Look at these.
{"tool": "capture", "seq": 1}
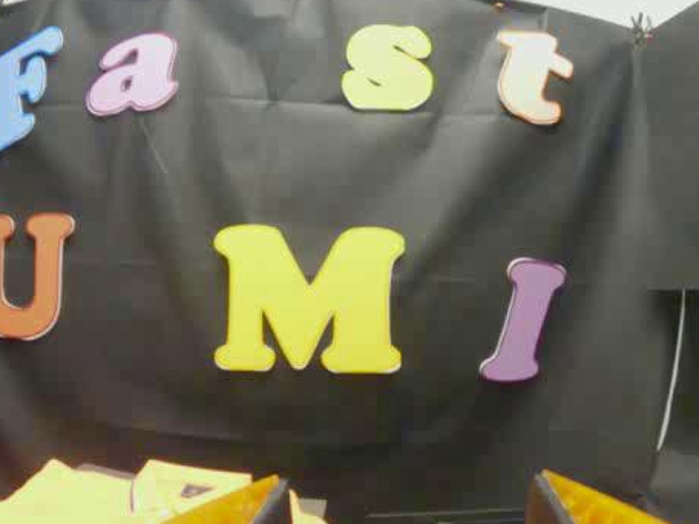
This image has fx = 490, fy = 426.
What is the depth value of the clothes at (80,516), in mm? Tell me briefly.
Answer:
About 423 mm.
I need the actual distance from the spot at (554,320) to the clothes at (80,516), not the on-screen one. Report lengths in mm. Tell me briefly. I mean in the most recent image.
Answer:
Approximately 978 mm.
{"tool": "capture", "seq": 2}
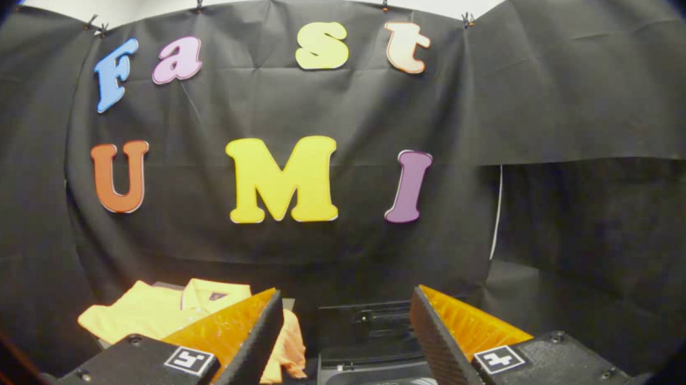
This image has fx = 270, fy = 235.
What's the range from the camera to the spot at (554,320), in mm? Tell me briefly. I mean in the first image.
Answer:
Close to 1008 mm.
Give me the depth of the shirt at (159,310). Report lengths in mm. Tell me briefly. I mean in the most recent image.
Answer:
I'd estimate 387 mm.
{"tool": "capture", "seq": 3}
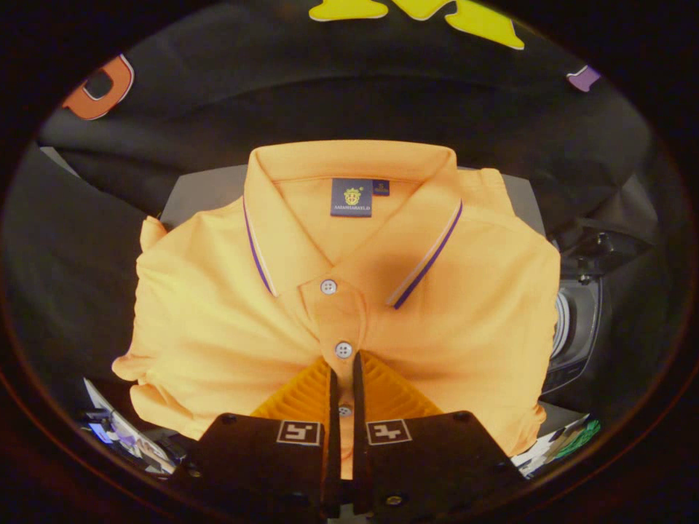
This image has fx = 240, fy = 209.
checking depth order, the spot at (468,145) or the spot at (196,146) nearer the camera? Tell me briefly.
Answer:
The spot at (196,146), I think.
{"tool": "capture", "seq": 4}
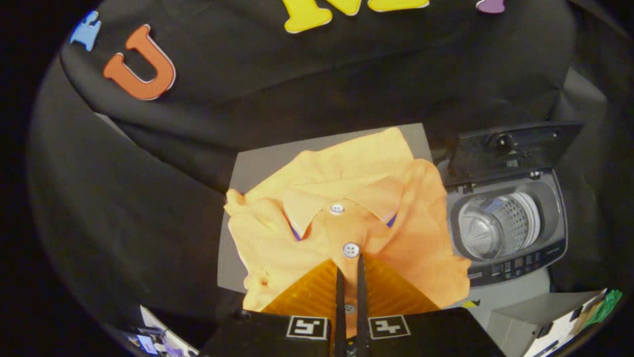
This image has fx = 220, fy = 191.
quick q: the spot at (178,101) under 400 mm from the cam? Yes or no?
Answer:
no
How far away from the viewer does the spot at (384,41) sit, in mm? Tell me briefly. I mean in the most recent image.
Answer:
Around 464 mm.
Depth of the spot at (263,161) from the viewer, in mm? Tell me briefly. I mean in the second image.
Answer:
Close to 878 mm.
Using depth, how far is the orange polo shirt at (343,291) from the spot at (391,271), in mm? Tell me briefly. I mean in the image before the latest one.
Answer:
Close to 31 mm.
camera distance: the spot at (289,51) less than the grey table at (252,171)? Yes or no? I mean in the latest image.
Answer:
no
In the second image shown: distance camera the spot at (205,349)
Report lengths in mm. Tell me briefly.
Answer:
73 mm or so.
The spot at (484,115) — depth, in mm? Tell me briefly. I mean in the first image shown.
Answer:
Its depth is about 1012 mm.
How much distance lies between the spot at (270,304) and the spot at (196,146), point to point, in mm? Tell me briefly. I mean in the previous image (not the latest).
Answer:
It comes to 730 mm.
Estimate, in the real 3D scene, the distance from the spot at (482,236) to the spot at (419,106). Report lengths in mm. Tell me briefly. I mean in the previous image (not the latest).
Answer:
Around 566 mm, point to point.
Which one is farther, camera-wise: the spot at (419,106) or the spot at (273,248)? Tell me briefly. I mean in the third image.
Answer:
Farther: the spot at (419,106)
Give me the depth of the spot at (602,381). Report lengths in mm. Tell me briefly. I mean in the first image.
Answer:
Close to 990 mm.
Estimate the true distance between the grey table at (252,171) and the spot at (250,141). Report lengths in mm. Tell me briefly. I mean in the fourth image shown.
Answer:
It's about 584 mm.
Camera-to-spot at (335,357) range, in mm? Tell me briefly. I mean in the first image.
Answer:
Close to 978 mm.
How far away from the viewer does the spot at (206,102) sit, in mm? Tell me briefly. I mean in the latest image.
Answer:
The spot at (206,102) sits about 645 mm away.
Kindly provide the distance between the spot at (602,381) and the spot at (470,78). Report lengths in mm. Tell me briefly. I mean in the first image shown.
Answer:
approx 850 mm
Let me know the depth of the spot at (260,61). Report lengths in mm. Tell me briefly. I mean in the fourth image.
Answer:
It's 513 mm away.
